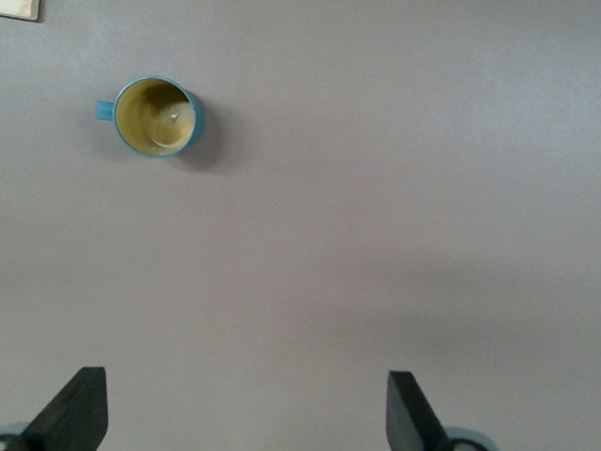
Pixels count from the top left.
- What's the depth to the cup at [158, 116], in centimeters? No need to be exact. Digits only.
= 56
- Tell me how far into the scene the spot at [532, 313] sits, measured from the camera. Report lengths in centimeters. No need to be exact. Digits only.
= 63
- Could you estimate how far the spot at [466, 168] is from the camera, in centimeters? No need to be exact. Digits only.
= 59
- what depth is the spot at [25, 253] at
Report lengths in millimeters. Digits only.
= 583
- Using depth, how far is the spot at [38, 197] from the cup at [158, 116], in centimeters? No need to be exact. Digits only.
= 18
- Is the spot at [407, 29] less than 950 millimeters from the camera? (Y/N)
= Y
